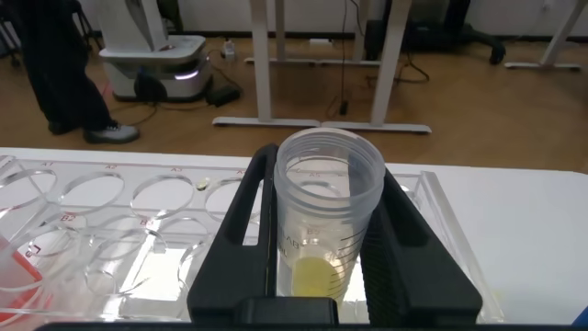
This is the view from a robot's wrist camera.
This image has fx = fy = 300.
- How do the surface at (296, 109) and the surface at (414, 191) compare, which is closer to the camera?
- The surface at (414, 191)
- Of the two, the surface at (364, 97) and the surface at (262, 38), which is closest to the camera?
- The surface at (262, 38)
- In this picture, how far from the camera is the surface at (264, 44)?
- 1.36 metres
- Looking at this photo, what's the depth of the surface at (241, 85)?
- 2.06 metres
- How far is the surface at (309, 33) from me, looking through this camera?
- 2.99 metres
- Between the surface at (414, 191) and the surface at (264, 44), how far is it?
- 1.36 metres
